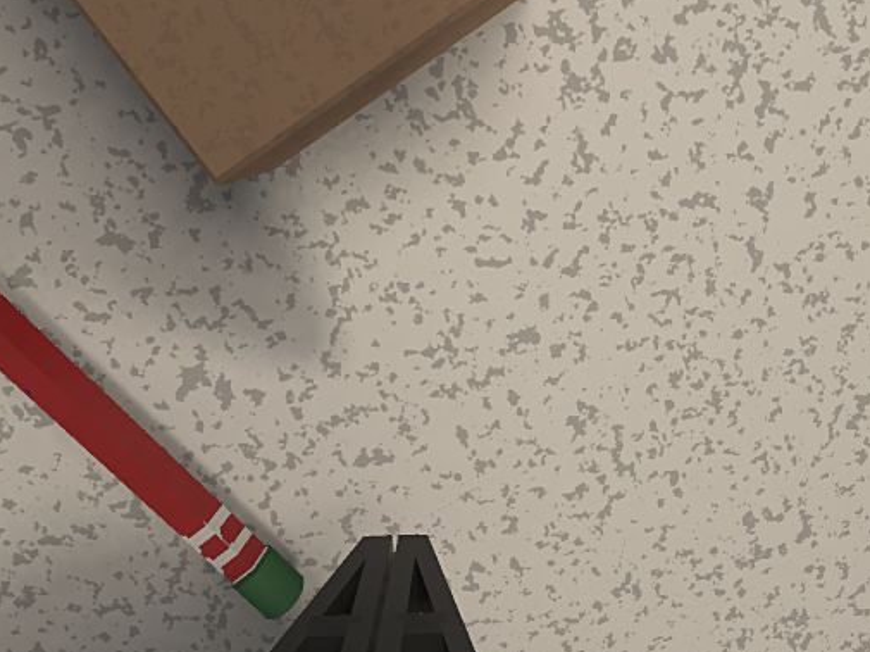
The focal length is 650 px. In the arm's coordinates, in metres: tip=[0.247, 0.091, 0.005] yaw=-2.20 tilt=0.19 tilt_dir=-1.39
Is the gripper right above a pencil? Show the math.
Pencil: at (105, 430)
Where the gripper would land: (396, 451)
Error right in the picture ~ -0.053 m
Error up in the picture ~ 0.015 m
Picture right, in the arm's axes = (cos(yaw), sin(yaw)) = (cos(-2.20), sin(-2.20)) = (-0.589, -0.808)
Picture up, in the arm's axes = (-sin(yaw), cos(yaw)) = (0.808, -0.589)
Move = error right * picture right + error up * picture up = -0.053 * (-0.589, -0.808) + 0.015 * (0.808, -0.589) = (0.043, 0.034) m
Goal = tip + move = (0.247, 0.091) + (0.043, 0.034) = (0.290, 0.125) m
Distance to move = sqrt(0.043**2 + 0.034**2) = 0.055 m
Lined up (within 0.02 m)? 0.055 >= 0.02, so no
